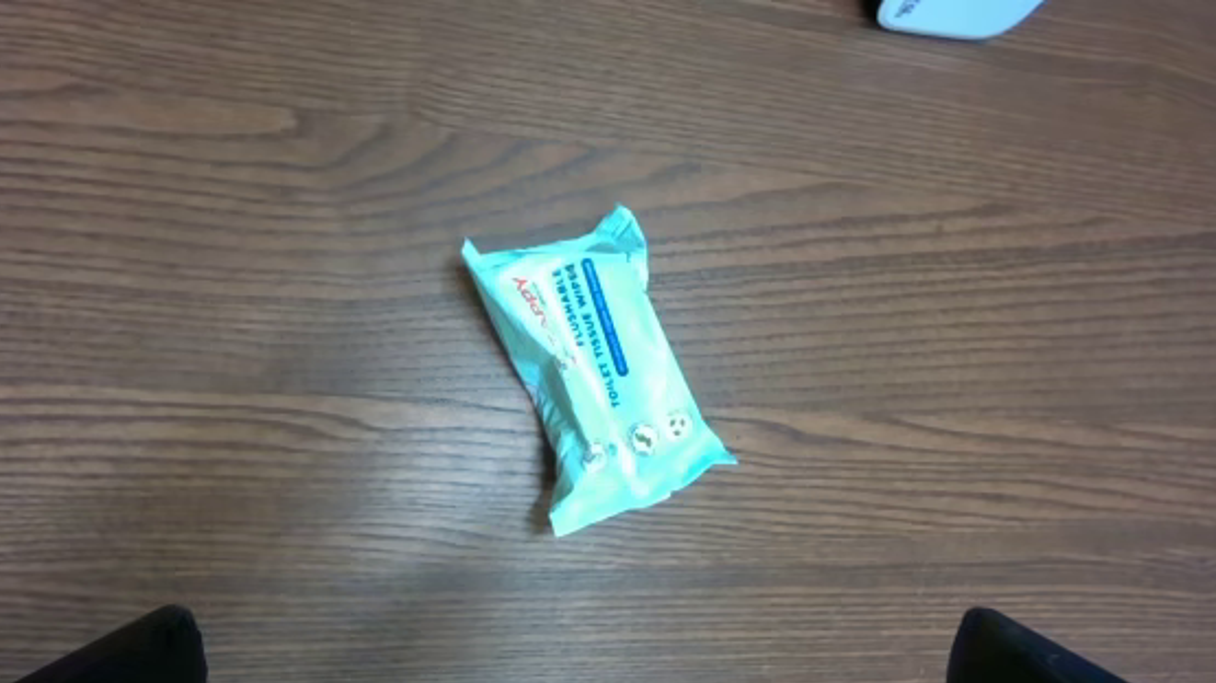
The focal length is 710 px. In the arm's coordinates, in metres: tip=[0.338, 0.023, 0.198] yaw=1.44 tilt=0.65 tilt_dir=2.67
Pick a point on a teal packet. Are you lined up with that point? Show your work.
Teal packet: at (636, 445)
Where the gripper would land if lowered vertically: (437, 548)
Error right in the picture ≈ 0.075 m
Error up in the picture ≈ 0.042 m
Picture right, in the arm's axes = (cos(yaw), sin(yaw)) = (cos(1.44), sin(1.44)) = (0.130, 0.991)
Picture up, in the arm's axes = (-sin(yaw), cos(yaw)) = (-0.991, 0.130)
Move = error right × picture right + error up × picture up = 0.075 × (0.130, 0.991) + 0.042 × (-0.991, 0.130) = (-0.032, 0.080) m
Target = tip + move = (0.338, 0.023) + (-0.032, 0.080) = (0.306, 0.103) m
Distance to move = √((-0.032)² + 0.080²) = 0.086 m
Lined up (within 0.02 m)? 0.086 ≥ 0.02, so no
